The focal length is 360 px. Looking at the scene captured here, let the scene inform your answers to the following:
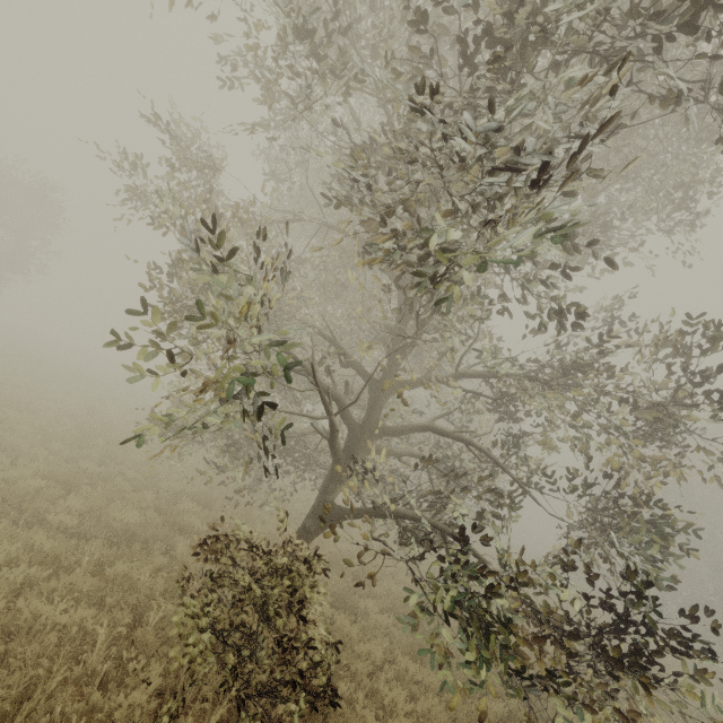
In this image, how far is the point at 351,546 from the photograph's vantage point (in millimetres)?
14242

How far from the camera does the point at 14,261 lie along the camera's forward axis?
21.3 metres

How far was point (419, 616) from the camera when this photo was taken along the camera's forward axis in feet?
17.9

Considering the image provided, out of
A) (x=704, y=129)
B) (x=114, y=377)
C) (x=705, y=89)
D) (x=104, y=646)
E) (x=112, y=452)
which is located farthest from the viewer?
(x=114, y=377)

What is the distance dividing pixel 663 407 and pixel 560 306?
9.19 feet

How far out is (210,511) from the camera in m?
11.8

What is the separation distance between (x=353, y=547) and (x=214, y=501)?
5.79 meters

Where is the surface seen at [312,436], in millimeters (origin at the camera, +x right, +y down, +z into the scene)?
(-1525, 2331, 11219)

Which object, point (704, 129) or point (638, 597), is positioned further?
point (704, 129)

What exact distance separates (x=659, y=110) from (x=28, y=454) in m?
16.9

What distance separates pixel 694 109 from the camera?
266 centimetres

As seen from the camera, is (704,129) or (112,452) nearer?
(704,129)

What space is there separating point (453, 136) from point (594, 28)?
1.59m

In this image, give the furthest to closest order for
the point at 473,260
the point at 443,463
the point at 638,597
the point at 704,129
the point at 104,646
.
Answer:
the point at 443,463 → the point at 704,129 → the point at 104,646 → the point at 638,597 → the point at 473,260

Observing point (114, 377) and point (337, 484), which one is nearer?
point (337, 484)

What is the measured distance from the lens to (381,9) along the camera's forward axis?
283 inches

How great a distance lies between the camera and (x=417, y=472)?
2605 centimetres

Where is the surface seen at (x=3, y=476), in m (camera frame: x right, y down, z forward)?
(-8.00, 2.56, 8.09)

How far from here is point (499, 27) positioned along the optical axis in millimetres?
2891

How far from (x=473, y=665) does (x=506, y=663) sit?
147cm

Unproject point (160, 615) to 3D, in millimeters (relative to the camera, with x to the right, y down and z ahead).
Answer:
(-3140, 3971, 5660)

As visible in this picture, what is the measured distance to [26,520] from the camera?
7.14 metres
